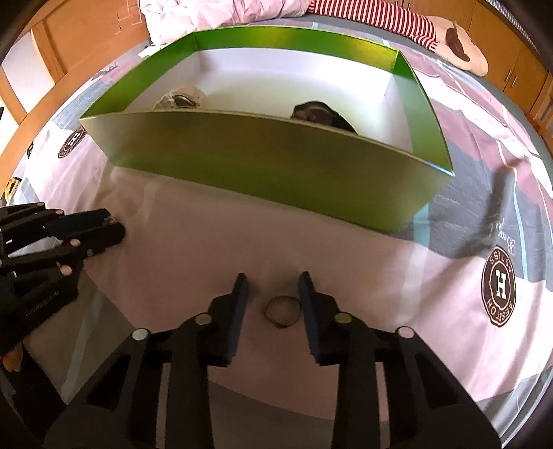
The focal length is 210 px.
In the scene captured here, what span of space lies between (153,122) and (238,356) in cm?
14.8

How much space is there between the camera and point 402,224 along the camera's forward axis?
120mm

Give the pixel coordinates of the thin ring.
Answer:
[282, 312]

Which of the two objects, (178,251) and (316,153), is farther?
(178,251)

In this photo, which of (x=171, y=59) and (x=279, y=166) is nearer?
(x=279, y=166)

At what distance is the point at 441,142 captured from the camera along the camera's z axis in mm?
80

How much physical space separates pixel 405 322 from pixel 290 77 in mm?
286

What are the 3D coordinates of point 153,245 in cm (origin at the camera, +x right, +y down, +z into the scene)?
(-8.7, 1.5, 13.7)

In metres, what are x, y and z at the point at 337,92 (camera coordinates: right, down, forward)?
(0.076, -0.159, 0.210)

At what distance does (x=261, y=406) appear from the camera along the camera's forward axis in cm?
9.1

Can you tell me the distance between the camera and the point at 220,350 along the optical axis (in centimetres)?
6.4

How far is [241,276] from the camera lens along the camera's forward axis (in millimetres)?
115

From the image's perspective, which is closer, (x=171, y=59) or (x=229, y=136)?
(x=229, y=136)

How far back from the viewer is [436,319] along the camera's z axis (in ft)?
0.344

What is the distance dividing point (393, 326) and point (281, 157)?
0.123m

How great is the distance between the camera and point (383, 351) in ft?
0.204

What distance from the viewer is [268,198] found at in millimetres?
146

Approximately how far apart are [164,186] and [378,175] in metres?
0.156
